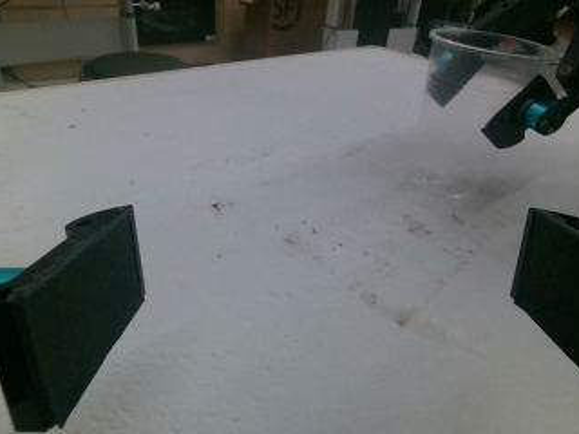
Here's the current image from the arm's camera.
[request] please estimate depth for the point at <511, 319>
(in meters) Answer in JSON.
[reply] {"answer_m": 0.178}
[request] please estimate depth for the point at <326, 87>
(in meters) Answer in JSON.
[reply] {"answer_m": 0.443}
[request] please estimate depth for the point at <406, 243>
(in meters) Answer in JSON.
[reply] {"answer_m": 0.218}
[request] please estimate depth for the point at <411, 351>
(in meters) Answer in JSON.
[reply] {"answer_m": 0.158}
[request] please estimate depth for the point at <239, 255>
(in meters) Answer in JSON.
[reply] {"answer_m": 0.196}
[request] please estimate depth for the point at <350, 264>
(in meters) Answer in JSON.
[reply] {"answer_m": 0.198}
